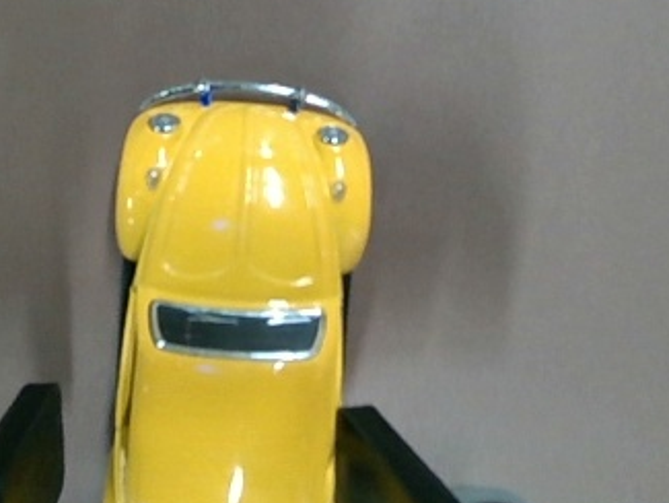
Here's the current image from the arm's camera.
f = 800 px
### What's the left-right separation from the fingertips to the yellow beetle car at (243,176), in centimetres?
right: 0.8 centimetres

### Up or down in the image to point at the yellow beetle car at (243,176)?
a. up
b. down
a.

